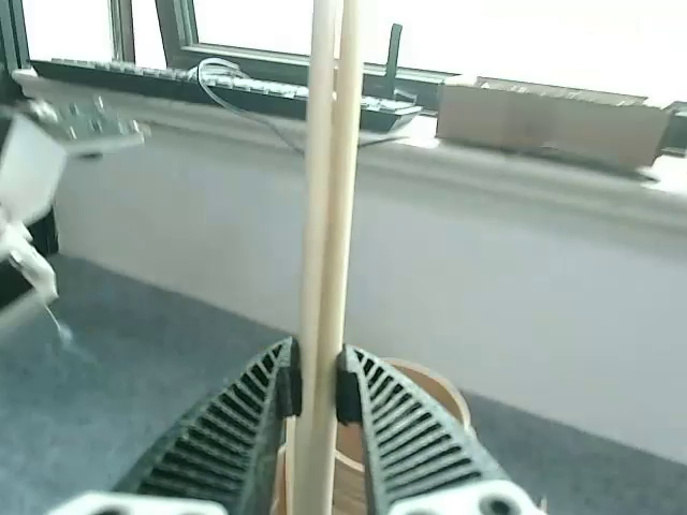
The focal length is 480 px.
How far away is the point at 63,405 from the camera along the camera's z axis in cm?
48.4

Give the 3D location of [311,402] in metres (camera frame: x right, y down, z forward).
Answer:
(-0.011, 0.037, 0.125)

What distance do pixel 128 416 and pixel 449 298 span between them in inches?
13.75

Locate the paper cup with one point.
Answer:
[435, 381]

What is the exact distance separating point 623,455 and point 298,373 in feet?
1.601

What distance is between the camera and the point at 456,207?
1.606ft

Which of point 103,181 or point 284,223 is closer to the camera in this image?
point 284,223

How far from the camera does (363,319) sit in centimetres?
58.8

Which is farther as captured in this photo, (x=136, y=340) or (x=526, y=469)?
(x=136, y=340)

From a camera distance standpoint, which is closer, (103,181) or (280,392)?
(280,392)

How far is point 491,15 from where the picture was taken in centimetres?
60.0

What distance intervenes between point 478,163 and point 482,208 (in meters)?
0.046

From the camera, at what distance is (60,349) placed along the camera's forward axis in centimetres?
55.5

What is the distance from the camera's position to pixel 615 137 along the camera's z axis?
43.5 cm

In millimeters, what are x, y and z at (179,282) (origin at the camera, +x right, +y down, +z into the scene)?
(-250, 35, 693)

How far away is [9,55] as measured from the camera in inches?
26.02

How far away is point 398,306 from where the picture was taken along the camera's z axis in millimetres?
560

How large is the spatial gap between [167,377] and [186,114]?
0.307 meters
